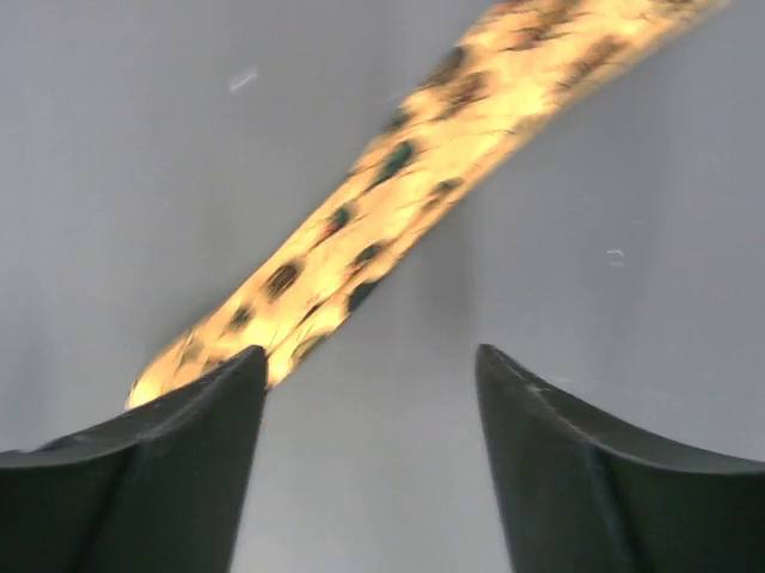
1. Looking at the image, how far left or right of the fingertips is the golden-yellow beetle-printed fabric necktie in millimeters? A rough figure will do.
right 63 mm
2. How much farther forward along the gripper's axis is the golden-yellow beetle-printed fabric necktie than the fingertips in millimeters? A rough figure will do.
106 mm
